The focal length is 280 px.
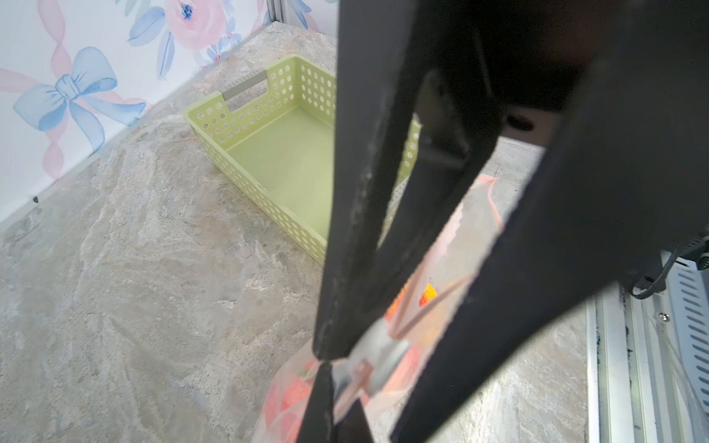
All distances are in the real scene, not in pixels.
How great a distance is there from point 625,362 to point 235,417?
410mm

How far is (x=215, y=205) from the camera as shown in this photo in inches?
15.00

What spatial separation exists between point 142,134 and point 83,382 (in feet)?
1.16

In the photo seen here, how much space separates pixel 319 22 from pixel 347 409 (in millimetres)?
813

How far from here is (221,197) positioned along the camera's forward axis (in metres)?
0.39

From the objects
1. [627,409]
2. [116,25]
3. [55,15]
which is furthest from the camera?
[116,25]

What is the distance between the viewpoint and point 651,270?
365mm

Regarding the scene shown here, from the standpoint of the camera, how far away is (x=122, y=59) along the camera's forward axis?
1.410ft

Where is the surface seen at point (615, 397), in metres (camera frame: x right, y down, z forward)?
(0.263, 0.166, 0.303)

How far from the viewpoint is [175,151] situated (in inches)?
16.82

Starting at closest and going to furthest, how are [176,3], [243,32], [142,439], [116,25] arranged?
[142,439], [116,25], [176,3], [243,32]

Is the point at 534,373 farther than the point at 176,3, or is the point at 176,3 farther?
the point at 176,3

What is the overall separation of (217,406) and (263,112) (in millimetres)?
388

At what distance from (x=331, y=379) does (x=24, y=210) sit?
54.0cm

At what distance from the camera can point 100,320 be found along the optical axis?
0.29m

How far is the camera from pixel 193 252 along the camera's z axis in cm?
34.2

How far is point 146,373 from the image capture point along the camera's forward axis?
0.27 metres

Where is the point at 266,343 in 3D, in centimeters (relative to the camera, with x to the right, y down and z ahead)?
(-9.6, 12.3, 29.6)

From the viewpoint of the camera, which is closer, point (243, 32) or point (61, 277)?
point (61, 277)

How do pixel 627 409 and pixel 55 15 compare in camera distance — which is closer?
pixel 627 409

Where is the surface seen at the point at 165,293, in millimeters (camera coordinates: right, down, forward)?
(-223, 79, 312)

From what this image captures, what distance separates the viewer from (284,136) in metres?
0.46

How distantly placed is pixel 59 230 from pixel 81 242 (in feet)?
0.13
